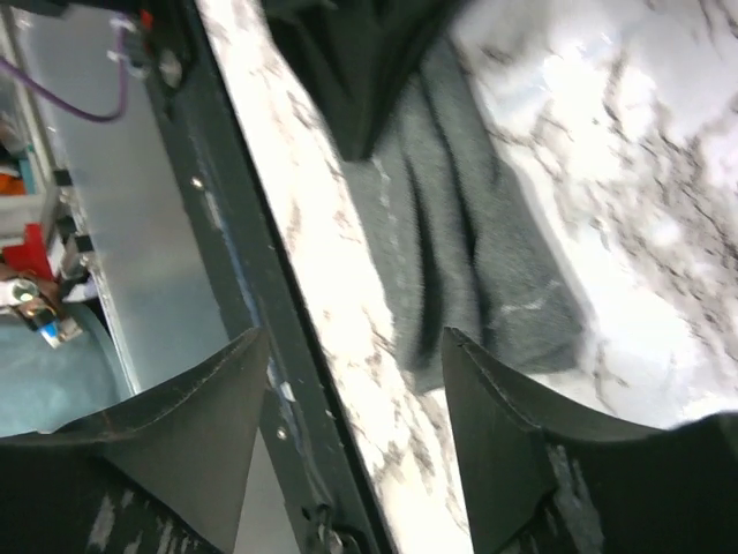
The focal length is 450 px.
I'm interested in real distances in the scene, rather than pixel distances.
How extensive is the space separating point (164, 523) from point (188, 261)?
436 mm

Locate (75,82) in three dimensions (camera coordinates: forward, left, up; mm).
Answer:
(631, 418, 277)

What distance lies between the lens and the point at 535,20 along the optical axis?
179 millimetres

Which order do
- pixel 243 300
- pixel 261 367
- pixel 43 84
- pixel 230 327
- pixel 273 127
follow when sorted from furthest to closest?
pixel 43 84 > pixel 230 327 > pixel 243 300 > pixel 273 127 > pixel 261 367

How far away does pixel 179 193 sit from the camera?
1.497ft

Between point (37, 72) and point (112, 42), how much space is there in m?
0.407

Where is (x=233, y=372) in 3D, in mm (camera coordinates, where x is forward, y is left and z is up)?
(113, 35, -23)

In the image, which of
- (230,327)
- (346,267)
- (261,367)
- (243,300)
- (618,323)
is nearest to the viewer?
(261,367)

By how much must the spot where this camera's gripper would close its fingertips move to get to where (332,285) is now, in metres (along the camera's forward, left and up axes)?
(0.164, 0.021, 0.015)

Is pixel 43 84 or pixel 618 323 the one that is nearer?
pixel 618 323

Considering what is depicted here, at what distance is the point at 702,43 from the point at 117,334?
82.9 cm

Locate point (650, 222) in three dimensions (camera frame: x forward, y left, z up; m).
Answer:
(0.166, -0.103, 0.021)

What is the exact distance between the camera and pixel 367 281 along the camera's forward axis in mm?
286

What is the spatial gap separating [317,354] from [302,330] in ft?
0.075

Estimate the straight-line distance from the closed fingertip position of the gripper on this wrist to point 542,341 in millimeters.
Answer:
89

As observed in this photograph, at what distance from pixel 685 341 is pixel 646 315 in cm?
1.6

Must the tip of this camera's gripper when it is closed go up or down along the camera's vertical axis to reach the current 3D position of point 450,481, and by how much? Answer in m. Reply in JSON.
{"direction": "down", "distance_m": 0.103}

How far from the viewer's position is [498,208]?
195 millimetres

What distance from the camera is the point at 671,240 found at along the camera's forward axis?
0.163m

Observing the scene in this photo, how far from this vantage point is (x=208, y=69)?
36.7 centimetres

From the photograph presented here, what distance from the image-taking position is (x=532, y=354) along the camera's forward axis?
0.196 metres

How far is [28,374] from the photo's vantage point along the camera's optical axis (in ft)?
2.723

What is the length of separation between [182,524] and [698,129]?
18.6cm

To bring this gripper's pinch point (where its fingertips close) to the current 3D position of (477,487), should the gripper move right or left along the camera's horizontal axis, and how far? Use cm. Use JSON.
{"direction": "right", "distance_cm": 3.0}

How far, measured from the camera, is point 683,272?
16.2cm

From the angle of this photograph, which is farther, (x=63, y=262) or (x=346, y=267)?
(x=63, y=262)

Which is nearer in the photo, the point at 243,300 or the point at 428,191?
the point at 428,191
